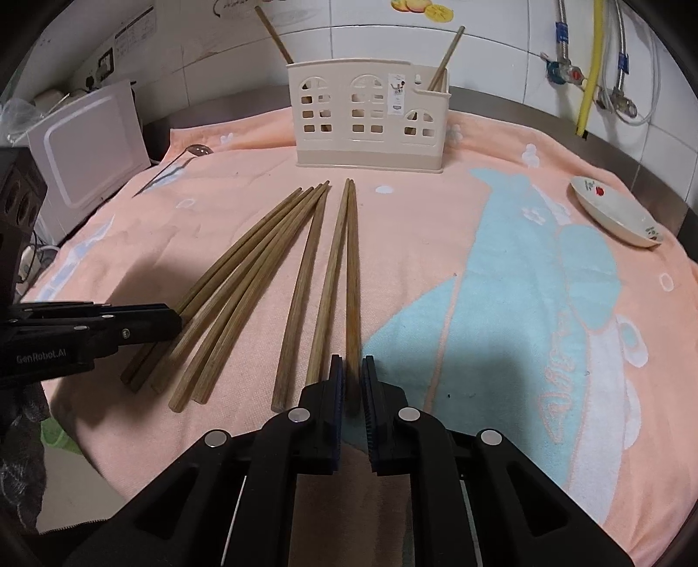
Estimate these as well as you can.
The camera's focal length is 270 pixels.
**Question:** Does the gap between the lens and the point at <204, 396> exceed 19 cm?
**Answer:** No.

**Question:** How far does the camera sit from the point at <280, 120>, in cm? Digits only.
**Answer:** 37.8

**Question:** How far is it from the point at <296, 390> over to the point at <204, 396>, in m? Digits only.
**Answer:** 0.049

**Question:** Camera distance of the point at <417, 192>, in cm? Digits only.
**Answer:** 26.0

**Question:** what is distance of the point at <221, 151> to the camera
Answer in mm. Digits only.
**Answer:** 390

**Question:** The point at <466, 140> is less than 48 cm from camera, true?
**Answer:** Yes.

